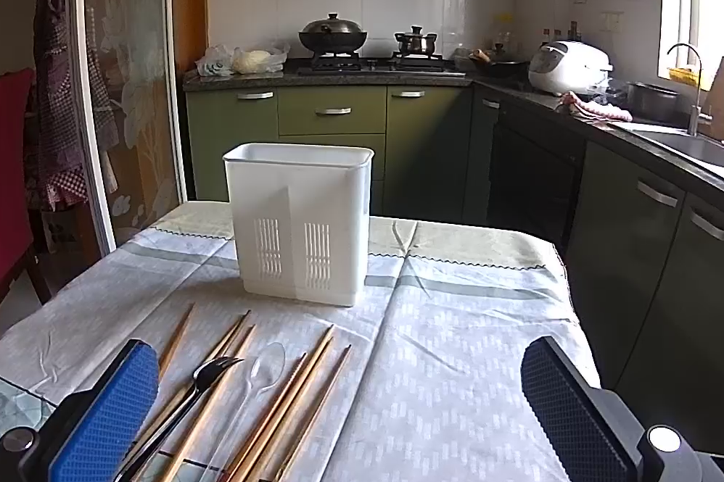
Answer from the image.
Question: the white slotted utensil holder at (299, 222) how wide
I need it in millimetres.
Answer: Probably around 140 millimetres.

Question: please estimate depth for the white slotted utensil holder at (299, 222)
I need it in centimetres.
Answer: Somewhere near 43.1 centimetres.

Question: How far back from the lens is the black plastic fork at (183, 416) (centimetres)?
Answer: Estimated at 31.7 centimetres.

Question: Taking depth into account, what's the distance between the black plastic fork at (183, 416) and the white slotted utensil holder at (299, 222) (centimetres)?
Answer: That's roughly 21.0 centimetres.

